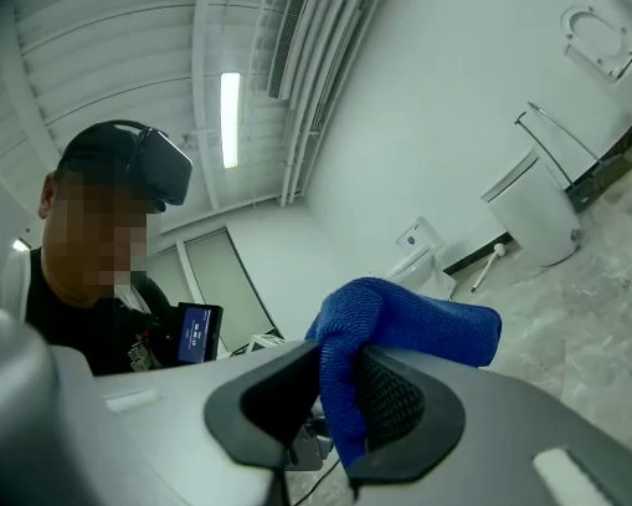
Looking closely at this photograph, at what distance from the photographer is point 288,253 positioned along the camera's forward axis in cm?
300.4

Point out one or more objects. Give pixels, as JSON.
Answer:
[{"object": "cloth", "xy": [409, 321]}]

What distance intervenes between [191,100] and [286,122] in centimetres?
123.5

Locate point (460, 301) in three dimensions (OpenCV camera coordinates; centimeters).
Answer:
(92.5, 32.5, 99.5)

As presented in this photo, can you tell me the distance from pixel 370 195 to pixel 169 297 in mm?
3309

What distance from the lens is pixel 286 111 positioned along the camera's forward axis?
2153mm

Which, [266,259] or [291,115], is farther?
[266,259]

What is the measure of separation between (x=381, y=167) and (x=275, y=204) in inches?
82.42

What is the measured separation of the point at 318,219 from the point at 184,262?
2348mm

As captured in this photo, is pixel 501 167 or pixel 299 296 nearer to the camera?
pixel 501 167

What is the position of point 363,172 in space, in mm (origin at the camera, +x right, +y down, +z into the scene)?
(553, -974, 2098)

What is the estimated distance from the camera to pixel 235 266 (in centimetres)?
290.1

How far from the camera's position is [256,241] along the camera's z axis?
300.3 centimetres

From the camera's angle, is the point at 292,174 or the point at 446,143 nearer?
the point at 446,143

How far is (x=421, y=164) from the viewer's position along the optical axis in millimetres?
1494

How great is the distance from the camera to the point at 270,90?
1.692 metres

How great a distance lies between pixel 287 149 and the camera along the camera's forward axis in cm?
252.3

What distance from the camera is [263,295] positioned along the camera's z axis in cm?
267.4
